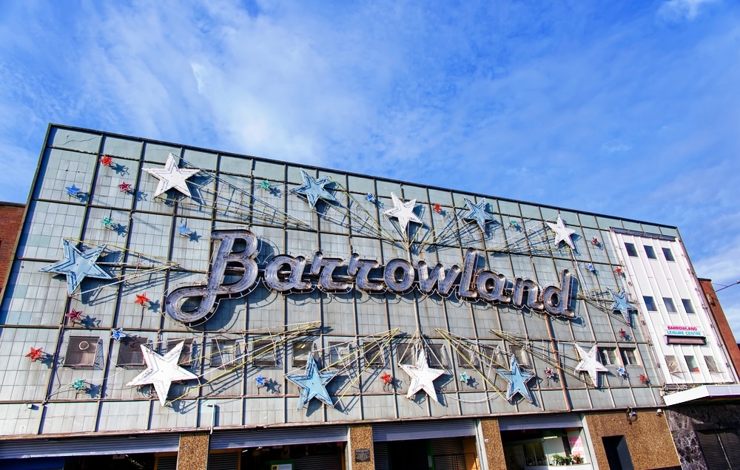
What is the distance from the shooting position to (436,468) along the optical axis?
26.6m

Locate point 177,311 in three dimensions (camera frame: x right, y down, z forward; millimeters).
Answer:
(-8778, 3501, 21766)

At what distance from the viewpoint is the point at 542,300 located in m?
30.1

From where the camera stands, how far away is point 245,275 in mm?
23469

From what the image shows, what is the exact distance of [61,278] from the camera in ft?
68.2

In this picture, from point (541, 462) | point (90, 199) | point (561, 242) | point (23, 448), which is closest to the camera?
point (23, 448)

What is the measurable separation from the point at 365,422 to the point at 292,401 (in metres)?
3.66

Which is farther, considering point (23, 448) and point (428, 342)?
point (428, 342)

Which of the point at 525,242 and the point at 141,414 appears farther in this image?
the point at 525,242

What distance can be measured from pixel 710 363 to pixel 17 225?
1745 inches

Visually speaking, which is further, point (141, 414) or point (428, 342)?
point (428, 342)

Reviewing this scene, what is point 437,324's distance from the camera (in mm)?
27016

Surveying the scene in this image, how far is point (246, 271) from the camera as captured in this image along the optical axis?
2358cm

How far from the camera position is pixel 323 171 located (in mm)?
28656

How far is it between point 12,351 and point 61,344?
1649 mm

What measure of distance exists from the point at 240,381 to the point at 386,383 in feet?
23.9

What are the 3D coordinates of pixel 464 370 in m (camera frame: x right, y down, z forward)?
(5.20, 7.48, 26.23)

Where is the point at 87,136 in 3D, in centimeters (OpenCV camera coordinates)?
(-1424, -498, 2402)

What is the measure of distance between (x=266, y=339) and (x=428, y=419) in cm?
913

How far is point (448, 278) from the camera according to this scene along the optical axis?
1098 inches

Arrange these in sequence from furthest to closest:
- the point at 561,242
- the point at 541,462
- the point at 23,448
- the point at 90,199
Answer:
the point at 561,242, the point at 541,462, the point at 90,199, the point at 23,448

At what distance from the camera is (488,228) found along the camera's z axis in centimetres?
3209

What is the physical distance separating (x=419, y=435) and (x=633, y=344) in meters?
17.4
